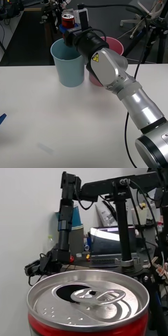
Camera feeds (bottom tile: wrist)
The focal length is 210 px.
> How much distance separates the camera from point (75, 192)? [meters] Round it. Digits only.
0.6
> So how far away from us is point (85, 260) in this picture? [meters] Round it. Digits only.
1.6
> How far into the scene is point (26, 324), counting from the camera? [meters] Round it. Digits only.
1.6
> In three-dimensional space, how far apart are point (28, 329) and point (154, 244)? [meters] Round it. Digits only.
1.3
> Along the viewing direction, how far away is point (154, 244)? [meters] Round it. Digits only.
1.8
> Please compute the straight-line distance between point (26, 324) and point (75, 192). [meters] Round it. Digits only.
1.3
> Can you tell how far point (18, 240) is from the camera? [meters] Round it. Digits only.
1.5
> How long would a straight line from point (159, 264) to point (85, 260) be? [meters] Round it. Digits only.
1.1
